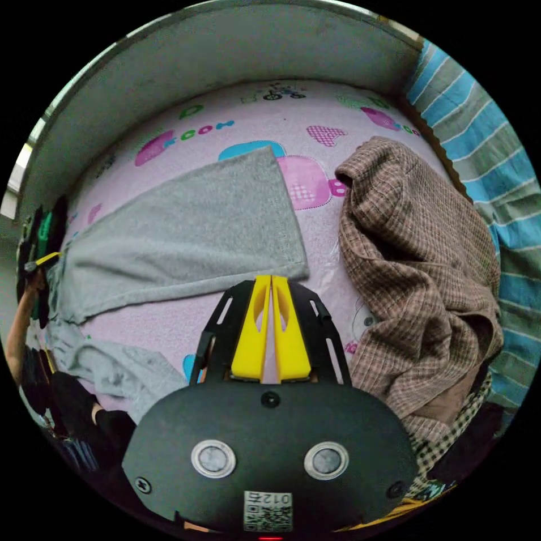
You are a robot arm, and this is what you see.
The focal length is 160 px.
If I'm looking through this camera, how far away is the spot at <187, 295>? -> 0.264 m.
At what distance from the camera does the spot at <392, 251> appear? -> 0.197 m.
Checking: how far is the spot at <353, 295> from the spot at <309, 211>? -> 0.168 m.
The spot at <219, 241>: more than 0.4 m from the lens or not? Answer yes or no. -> No.
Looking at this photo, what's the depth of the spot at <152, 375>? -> 0.232 m.
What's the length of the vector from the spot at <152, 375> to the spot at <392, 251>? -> 0.502 m.
